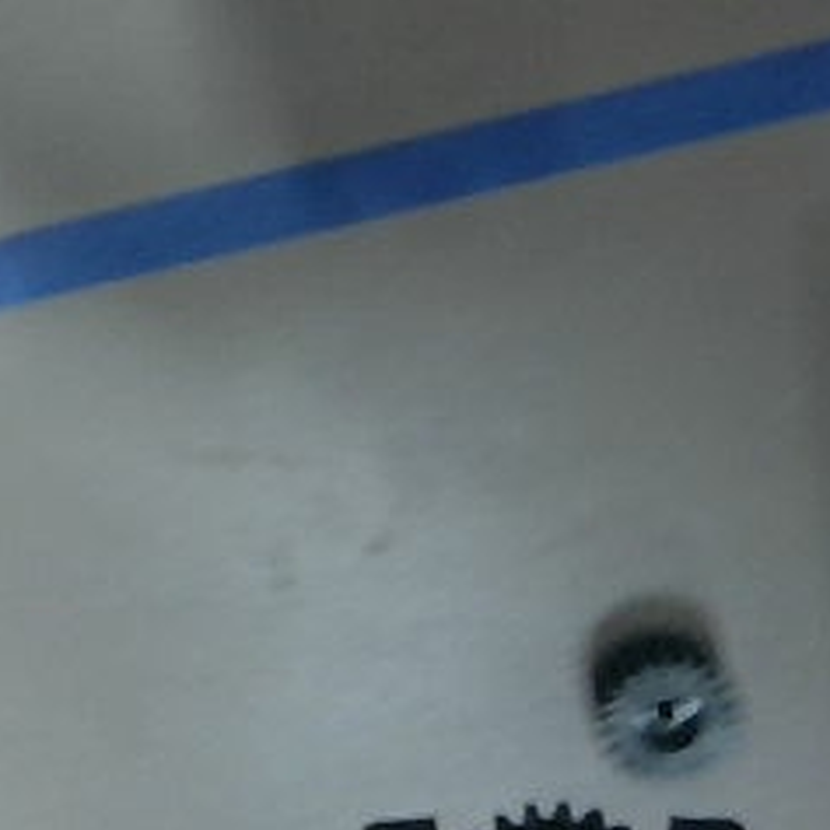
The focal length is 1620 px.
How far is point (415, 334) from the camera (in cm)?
23.0
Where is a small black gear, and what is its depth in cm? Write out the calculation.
Position in the image: (663, 684)
Opposite edges: (665, 635), (665, 772)
Size in pixels = 772 - 635 = 137 px
Physical size ≈ 2.0 cm
Depth = focal length · physical size / size in pixels = 1620 · 2.0 / 137 = 23.6 cm
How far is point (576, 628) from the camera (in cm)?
24.7
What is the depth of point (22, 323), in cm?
22.5
